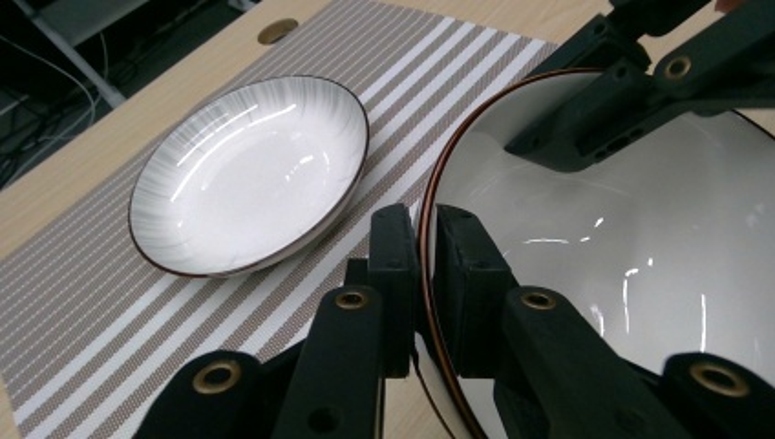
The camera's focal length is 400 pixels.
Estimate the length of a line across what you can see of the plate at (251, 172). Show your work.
Physical size ≈ 17.6 cm
Edges: (142, 250), (361, 104)
Size in the image = √((361 − 142)² + (250 − 104)²) = 263 px
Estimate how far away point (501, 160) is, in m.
0.117
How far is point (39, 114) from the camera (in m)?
1.820
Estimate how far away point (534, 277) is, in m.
0.147
